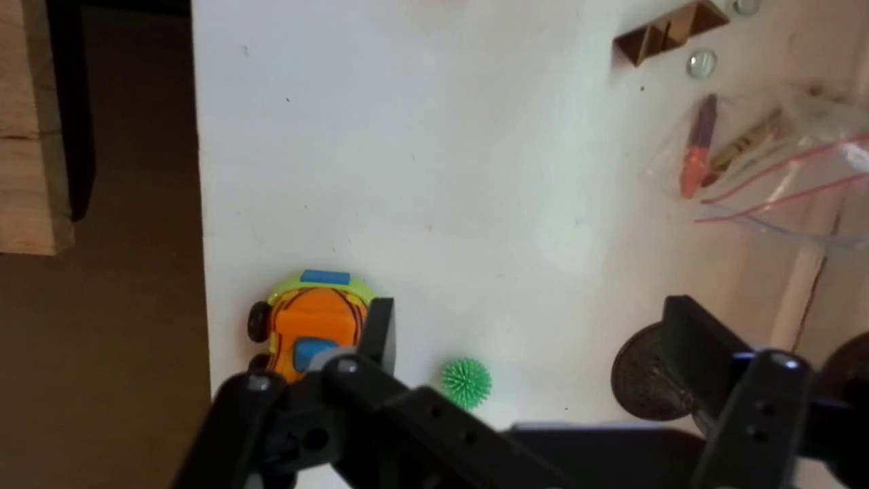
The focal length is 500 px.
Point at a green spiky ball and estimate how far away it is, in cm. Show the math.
Location: (466, 384)
Endpoints: (447, 362), (484, 400)
Size in pixels = √((484 − 447)² + (400 − 362)²) = 53 px
Real size ≈ 3.8 cm
Depth = focal length × real size / size in pixels = 500 × 3.8 / 53 = 35.8 cm
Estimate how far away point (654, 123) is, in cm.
34.3
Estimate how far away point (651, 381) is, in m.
0.40
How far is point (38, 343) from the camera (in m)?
1.29
